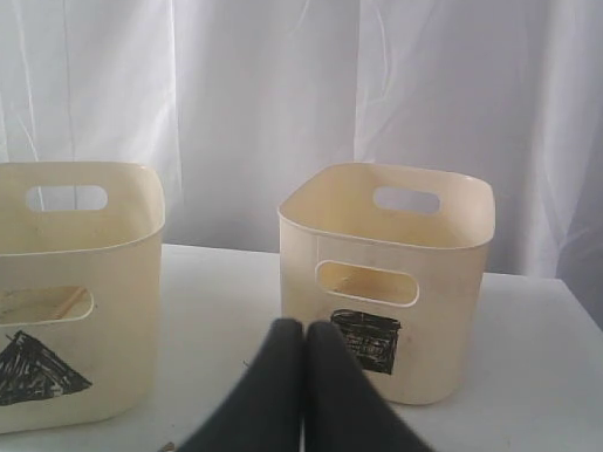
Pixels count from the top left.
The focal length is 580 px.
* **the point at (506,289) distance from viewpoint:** 594 mm.
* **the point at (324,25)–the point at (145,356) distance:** 378 mm.
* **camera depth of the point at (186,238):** 713 mm.
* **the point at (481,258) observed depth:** 367 mm.
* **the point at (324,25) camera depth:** 593 mm.
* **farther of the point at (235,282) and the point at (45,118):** The point at (45,118).
